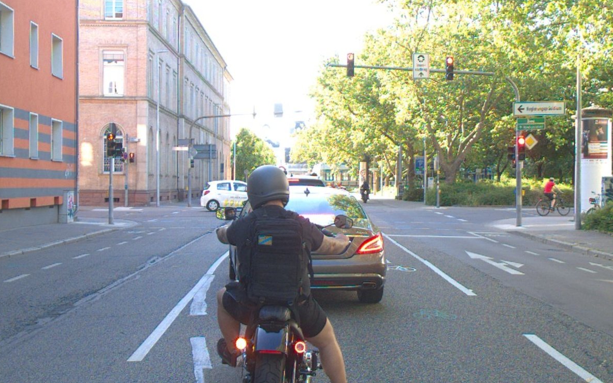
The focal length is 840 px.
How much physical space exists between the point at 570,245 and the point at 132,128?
31.9 m

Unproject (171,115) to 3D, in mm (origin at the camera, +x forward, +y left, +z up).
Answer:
(57029, 9168, 4917)

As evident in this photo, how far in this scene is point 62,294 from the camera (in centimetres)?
1183

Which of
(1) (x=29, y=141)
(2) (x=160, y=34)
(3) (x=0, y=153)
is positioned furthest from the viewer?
(2) (x=160, y=34)

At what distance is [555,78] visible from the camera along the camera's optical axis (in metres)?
50.8

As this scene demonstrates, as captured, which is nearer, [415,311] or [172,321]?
[172,321]

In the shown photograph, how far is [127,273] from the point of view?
1454cm

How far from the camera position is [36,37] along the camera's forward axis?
26.8m

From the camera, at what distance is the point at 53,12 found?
28275 millimetres

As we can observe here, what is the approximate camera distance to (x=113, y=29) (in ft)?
158

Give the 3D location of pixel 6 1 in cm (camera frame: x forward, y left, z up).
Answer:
(2381, 850, 515)

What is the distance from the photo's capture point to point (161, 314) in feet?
32.1

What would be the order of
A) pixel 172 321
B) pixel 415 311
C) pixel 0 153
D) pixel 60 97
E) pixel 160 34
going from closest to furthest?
pixel 172 321
pixel 415 311
pixel 0 153
pixel 60 97
pixel 160 34

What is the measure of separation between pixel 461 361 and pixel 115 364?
299cm

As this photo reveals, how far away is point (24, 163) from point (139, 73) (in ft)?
77.0

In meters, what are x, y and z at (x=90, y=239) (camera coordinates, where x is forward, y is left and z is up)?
(23.50, 6.04, -1.29)

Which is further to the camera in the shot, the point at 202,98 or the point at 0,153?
the point at 202,98

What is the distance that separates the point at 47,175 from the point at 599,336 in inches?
883

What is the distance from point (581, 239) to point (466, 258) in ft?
21.4

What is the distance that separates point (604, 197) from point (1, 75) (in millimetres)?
18862

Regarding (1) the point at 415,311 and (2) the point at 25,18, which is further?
(2) the point at 25,18

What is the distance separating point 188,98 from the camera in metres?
63.8

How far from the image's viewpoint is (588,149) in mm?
32022
